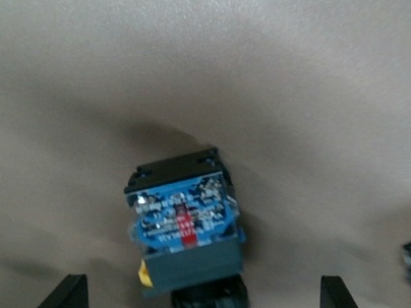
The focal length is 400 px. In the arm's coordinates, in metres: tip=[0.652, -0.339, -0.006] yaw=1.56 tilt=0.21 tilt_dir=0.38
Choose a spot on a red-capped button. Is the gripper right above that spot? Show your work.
Red-capped button: pixel (188, 268)
Where the gripper would land: (205, 284)
Error right in the image ≈ -0.006 m
Error up in the image ≈ 0.014 m
Image right, in the arm's axes = (cos(yaw), sin(yaw)) = (cos(1.56), sin(1.56)) = (0.011, 1.000)
Image up, in the arm's axes = (-sin(yaw), cos(yaw)) = (-1.000, 0.011)
Move = error right × image right + error up × image up = -0.006 × (0.011, 1.000) + 0.014 × (-1.000, 0.011) = (-0.014, -0.006) m
Goal = tip + move = (0.652, -0.339) + (-0.014, -0.006) = (0.638, -0.345) m
Length of the move = √((-0.014)² + (-0.006)²) = 0.015 m
Lined up (within 0.02 m)? 0.015 < 0.02, so yes
